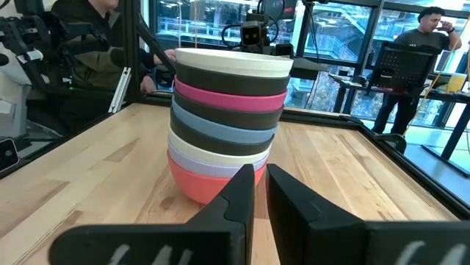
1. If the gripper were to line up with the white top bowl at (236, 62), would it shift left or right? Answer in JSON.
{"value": "left"}
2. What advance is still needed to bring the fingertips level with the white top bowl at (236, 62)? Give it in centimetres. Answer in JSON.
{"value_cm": 16}
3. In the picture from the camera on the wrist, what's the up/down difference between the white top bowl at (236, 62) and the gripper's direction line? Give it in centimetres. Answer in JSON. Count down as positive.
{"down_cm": -4}
